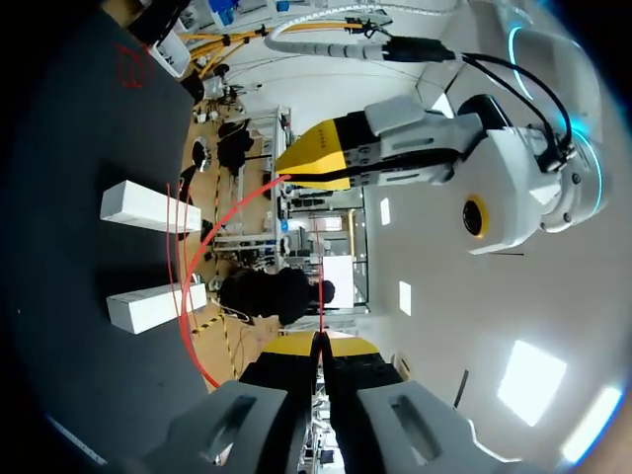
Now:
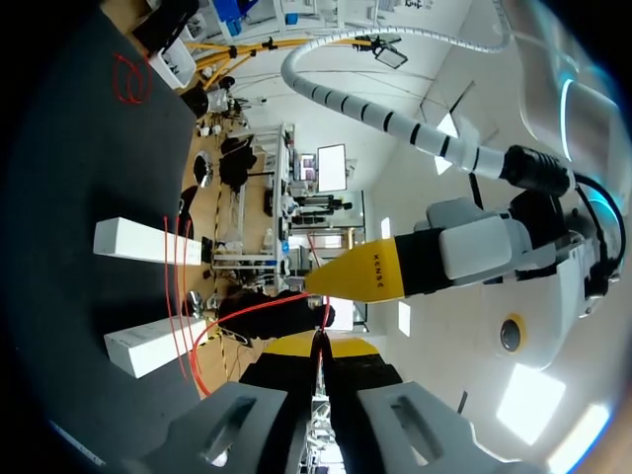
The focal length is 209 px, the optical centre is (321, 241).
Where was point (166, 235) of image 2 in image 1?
[168, 199]
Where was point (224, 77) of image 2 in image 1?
[219, 65]
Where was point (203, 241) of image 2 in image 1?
[204, 221]
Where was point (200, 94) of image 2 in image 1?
[196, 81]
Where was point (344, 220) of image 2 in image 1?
[343, 202]
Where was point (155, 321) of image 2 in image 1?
[156, 286]
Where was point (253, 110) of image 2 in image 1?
[248, 95]
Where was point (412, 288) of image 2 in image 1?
[347, 145]
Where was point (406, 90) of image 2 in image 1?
[401, 71]
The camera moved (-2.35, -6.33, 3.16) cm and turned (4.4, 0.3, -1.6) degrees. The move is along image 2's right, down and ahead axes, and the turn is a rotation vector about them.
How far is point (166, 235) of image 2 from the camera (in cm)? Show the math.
Match in image 1: (168, 199)
Lens distortion: too large to triangulate
Depth by eye ≈ 35.0 cm
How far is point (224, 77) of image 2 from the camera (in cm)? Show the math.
Match in image 1: (219, 65)
Lens distortion: too large to triangulate
Depth by eye ≈ 131.6 cm
